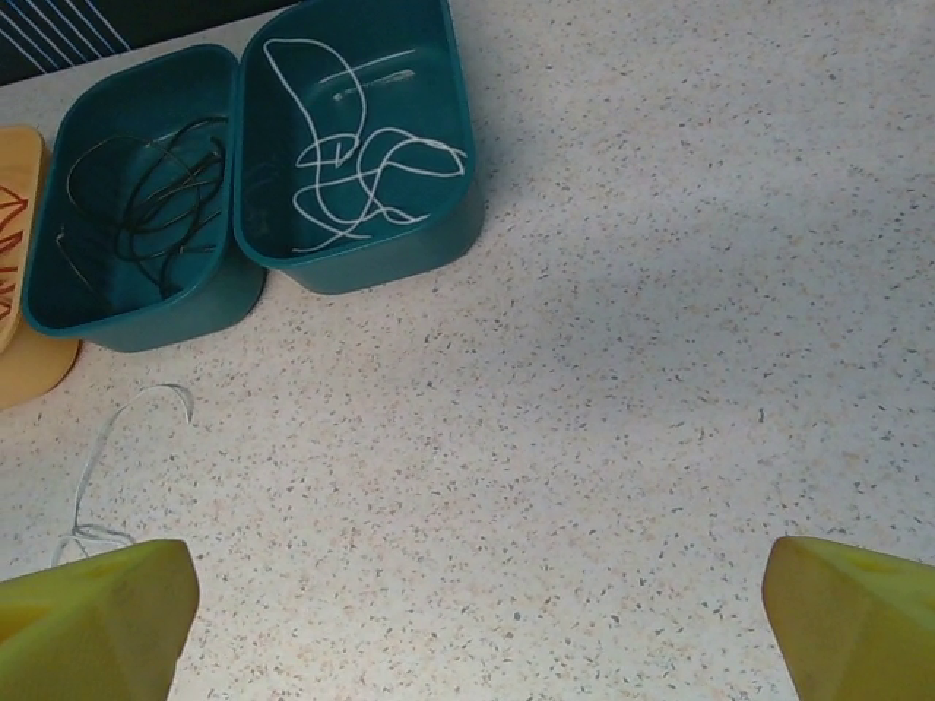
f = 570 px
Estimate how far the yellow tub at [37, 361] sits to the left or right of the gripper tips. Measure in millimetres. 317 millimetres left
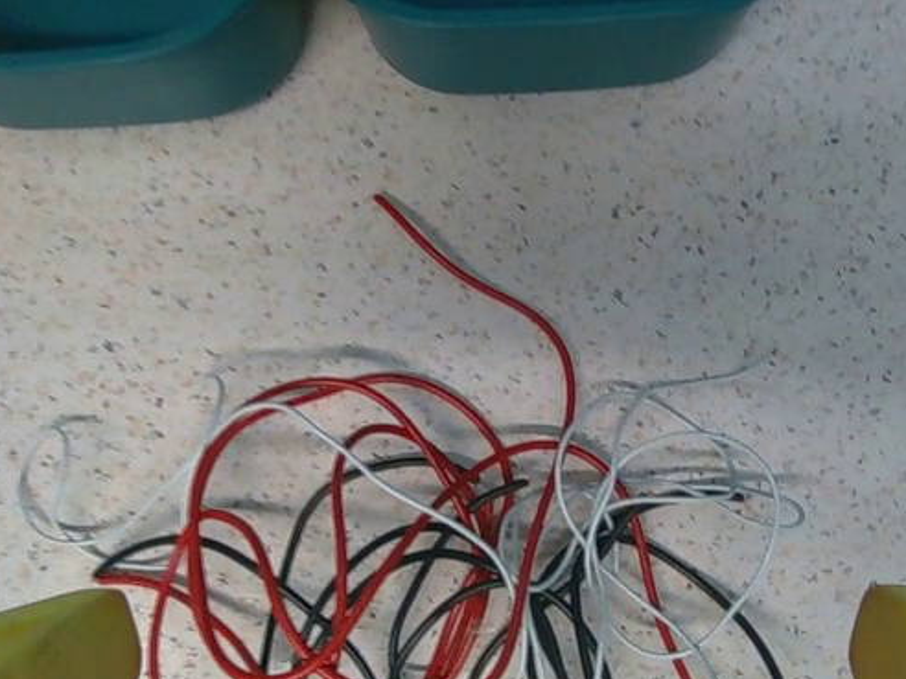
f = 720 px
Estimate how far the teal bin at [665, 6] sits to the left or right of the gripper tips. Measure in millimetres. 52 millimetres right
